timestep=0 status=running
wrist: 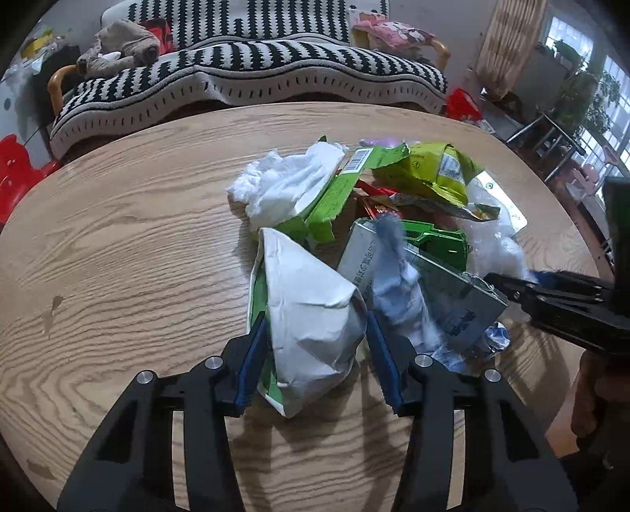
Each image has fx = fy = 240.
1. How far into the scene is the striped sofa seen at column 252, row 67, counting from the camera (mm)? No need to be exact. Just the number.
558
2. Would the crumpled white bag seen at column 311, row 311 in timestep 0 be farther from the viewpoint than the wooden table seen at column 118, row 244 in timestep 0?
no
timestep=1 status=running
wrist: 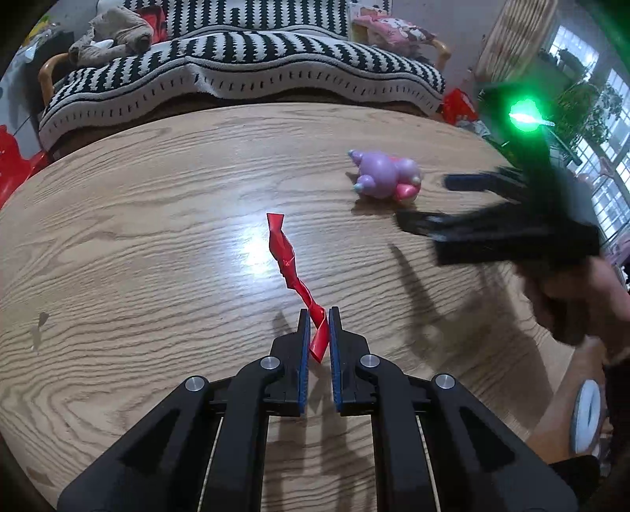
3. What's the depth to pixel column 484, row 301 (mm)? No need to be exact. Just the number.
199
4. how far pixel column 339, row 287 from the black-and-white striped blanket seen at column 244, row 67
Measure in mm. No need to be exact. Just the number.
717
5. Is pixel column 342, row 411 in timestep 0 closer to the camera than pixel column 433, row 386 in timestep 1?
no
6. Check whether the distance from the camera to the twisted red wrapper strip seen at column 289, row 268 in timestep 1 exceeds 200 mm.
no
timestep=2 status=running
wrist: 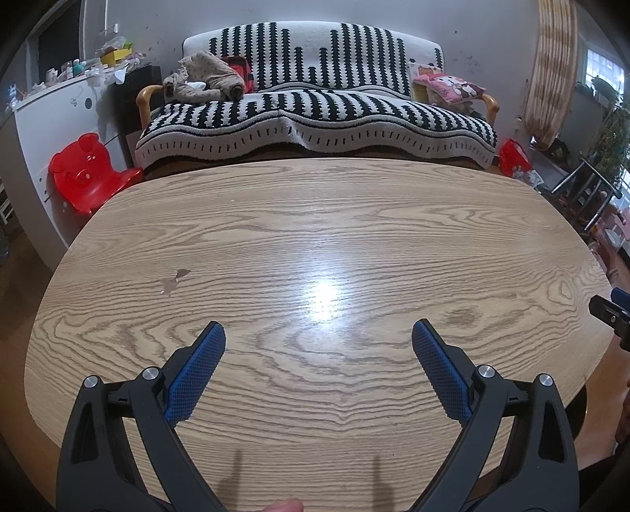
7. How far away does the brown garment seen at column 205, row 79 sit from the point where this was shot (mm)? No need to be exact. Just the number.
835
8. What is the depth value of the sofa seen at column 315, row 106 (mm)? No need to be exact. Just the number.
771
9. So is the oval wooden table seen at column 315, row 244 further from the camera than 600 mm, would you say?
no
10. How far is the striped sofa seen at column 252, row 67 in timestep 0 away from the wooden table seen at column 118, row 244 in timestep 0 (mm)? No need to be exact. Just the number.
697
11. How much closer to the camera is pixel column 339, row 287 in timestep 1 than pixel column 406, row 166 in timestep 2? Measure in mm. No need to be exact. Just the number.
282
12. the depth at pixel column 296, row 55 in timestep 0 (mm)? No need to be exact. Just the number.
588
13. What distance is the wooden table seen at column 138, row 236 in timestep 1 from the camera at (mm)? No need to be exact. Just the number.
166
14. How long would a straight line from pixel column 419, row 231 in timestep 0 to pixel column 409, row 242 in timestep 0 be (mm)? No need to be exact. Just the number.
11
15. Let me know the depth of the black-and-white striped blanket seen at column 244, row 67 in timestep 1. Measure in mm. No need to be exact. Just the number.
532
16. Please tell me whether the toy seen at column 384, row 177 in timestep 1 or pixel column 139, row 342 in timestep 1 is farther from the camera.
toy seen at column 384, row 177 in timestep 1
